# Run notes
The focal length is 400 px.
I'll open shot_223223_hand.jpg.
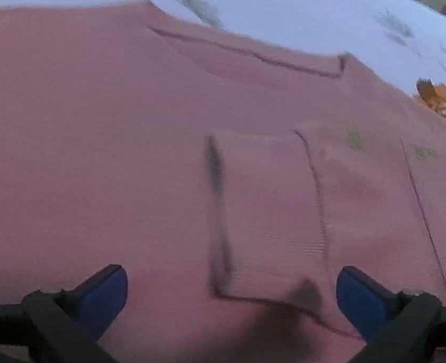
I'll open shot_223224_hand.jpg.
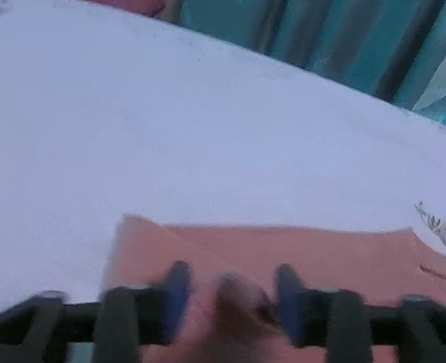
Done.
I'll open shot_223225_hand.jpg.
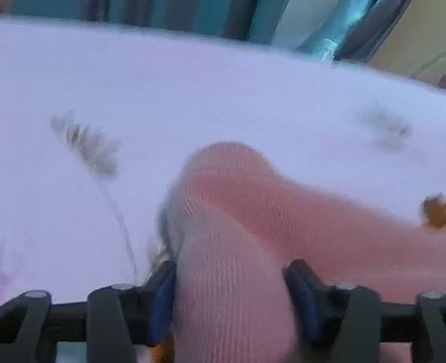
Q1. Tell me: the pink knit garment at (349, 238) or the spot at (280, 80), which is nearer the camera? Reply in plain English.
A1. The pink knit garment at (349, 238) is closer to the camera.

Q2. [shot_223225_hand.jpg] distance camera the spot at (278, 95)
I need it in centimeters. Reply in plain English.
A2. Roughly 30.2 centimetres.

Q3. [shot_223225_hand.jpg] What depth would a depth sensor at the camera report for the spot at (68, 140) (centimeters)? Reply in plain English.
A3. Maybe 21.6 centimetres.

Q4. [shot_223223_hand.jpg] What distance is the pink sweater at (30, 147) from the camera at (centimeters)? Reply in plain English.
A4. 17.9 centimetres from the camera.

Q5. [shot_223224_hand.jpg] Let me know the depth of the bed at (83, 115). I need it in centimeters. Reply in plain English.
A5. About 28.1 centimetres from the camera.

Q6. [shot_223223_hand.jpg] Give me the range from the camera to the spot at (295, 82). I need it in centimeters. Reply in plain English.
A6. It's 27.1 centimetres away.

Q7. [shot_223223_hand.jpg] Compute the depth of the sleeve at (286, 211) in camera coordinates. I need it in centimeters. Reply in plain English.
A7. Roughly 20.6 centimetres from the viewpoint.

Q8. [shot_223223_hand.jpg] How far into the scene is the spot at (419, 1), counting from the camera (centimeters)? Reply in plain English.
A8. It's roughly 123.8 centimetres from the lens.

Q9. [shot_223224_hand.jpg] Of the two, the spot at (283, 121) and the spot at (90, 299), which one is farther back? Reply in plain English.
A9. The spot at (283, 121) is farther.

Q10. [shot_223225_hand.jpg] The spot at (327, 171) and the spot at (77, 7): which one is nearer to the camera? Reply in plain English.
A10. The spot at (327, 171), it seems.

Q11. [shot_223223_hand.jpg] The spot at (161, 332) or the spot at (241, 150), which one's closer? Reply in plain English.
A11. The spot at (161, 332), it seems.

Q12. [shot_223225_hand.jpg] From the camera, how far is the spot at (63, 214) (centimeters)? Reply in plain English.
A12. That's 17.6 centimetres.

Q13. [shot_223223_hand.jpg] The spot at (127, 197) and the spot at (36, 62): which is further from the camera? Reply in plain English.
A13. The spot at (36, 62) is deeper.

